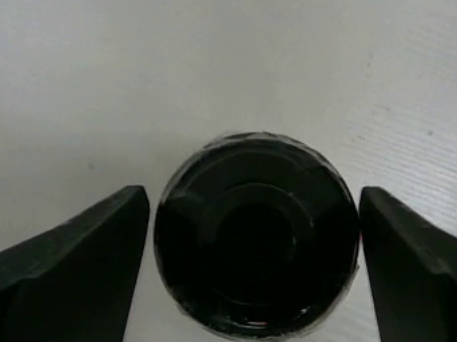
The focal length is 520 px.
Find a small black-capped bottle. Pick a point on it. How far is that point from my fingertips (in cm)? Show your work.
Where the fingertips would meet: at (251, 199), depth ≈ 14.9 cm
Small black-capped bottle: at (255, 234), depth ≈ 13.1 cm
Ahead = object depth − fingertip depth = 13.1 − 14.9 = -1.8 cm
Right of the fingertips ≈ 0.2 cm
Down from the fingertips ≈ 0.7 cm
Total distance = √(ahead² + right² + down²) = √((-1.8)² + 0.2² + 0.7²) = 1.9 cm
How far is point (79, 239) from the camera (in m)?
0.10
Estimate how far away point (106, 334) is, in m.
0.11
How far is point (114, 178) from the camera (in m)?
0.25
